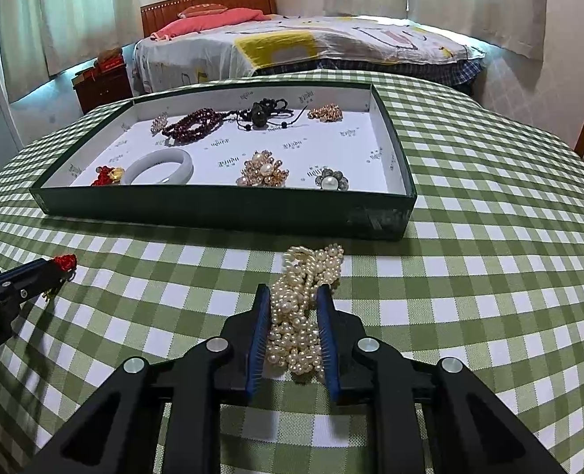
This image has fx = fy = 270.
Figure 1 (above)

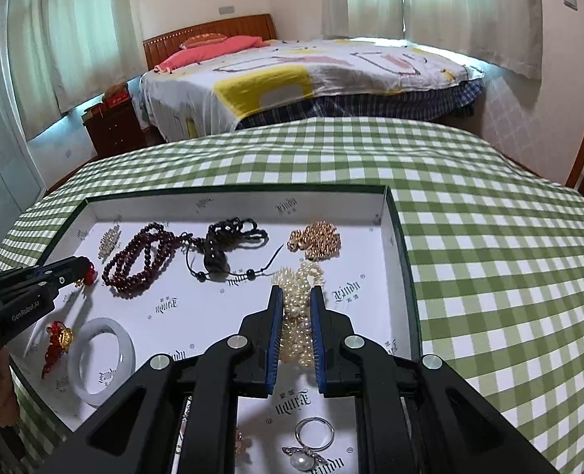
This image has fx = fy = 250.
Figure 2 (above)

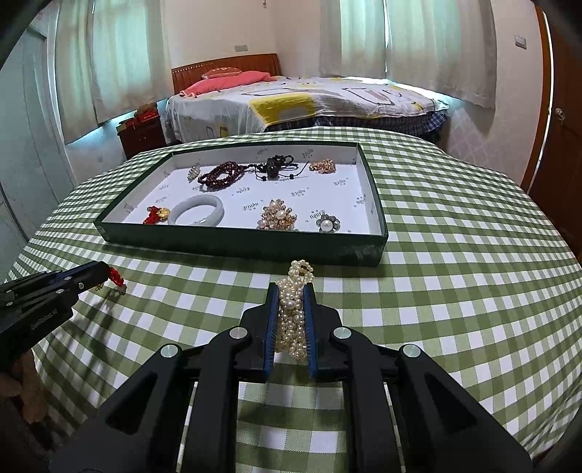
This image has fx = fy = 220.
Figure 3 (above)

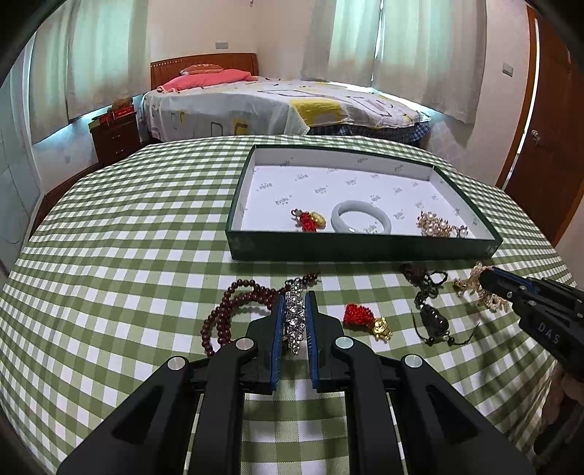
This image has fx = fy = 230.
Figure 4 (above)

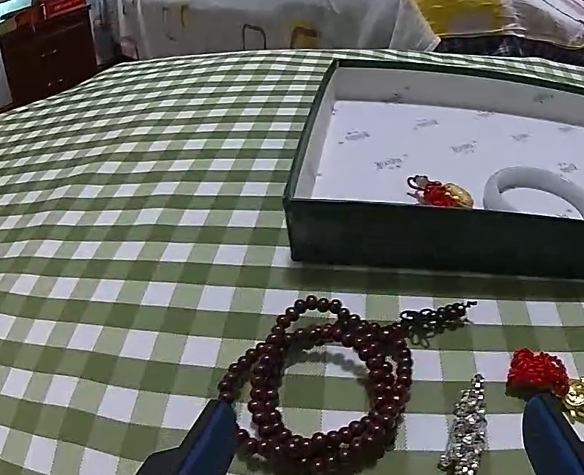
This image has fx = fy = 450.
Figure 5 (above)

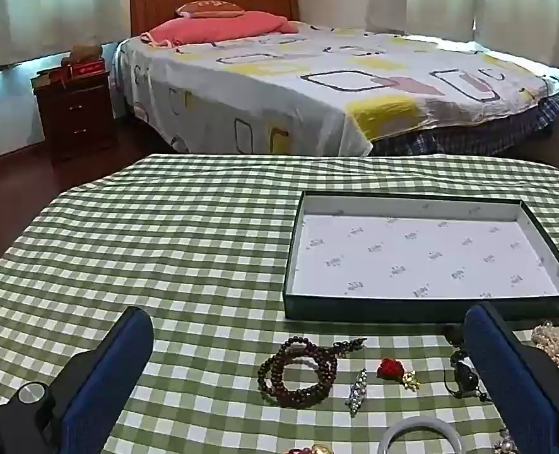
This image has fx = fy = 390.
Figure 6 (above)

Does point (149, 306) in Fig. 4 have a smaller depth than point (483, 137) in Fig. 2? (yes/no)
yes
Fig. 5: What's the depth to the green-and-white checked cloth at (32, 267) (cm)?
22.4
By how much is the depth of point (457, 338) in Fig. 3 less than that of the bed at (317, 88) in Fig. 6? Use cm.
79.2
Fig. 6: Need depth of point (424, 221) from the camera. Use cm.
51.7
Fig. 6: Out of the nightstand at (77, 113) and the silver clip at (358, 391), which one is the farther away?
nightstand
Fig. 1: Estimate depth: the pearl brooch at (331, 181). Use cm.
17.6
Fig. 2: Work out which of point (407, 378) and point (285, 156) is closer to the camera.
point (407, 378)
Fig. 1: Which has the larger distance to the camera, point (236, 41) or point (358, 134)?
point (236, 41)
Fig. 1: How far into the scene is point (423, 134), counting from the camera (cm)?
25.7
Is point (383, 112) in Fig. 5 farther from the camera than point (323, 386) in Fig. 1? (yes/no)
yes
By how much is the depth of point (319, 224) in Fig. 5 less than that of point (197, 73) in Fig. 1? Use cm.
49.9
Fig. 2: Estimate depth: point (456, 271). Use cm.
15.3
